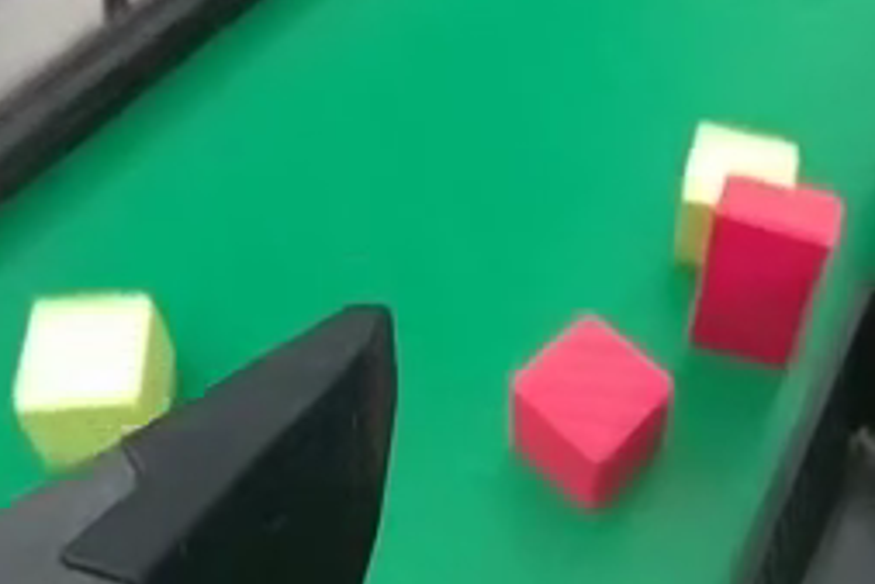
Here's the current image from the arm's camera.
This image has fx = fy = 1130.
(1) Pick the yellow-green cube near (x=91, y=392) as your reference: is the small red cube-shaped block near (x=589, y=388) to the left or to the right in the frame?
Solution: Right.
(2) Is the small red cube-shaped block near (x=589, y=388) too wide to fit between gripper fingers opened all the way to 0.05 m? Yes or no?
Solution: No.
